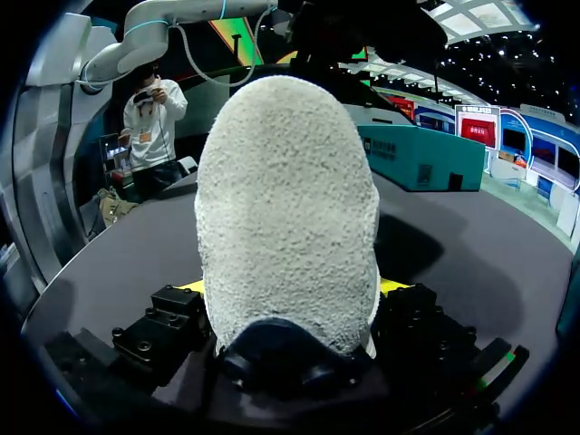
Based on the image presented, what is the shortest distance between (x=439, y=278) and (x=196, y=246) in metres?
0.26

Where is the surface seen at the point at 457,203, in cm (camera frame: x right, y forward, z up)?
(33.6, 29.1, 1.0)

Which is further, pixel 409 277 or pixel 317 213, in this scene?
pixel 409 277

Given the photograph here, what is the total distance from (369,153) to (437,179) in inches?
10.06

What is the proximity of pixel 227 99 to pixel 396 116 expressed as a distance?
8.111 ft

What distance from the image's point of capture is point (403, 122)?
2391 mm

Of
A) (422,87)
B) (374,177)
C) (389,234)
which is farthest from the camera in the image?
(422,87)

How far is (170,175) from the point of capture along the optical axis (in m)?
1.08

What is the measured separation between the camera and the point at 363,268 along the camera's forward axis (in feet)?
0.20

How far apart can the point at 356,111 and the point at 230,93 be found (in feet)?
5.84

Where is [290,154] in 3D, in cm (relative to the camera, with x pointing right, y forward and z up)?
(-0.1, 6.1, 1.8)

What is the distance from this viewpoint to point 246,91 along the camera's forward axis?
0.06m

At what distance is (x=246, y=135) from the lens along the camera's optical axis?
61mm

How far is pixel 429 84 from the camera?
14.299 feet

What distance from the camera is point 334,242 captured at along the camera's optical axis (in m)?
0.06

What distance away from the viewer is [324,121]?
0.06 meters

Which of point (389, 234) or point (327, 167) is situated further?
point (389, 234)

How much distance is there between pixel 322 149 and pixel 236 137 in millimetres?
30

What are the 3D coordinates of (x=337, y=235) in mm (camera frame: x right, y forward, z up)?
(14, 61, -9)

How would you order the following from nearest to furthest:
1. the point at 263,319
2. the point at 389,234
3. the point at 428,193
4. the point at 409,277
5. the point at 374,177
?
the point at 263,319
the point at 409,277
the point at 389,234
the point at 428,193
the point at 374,177

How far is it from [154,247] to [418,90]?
7.26m

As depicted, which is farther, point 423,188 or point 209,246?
point 423,188

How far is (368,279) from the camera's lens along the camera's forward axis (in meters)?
0.06
